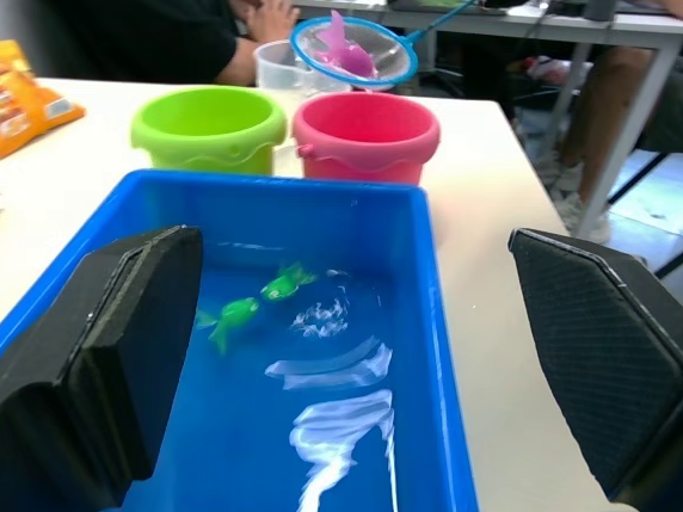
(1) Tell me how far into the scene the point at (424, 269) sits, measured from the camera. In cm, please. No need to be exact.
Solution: around 23 cm
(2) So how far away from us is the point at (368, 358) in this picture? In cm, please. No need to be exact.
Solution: around 27 cm
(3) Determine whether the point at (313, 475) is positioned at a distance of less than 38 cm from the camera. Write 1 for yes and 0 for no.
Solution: 1
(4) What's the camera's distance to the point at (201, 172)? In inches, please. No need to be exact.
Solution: around 12 in
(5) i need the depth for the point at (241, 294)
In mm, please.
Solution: around 305 mm
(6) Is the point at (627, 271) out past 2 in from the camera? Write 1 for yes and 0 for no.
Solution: 1
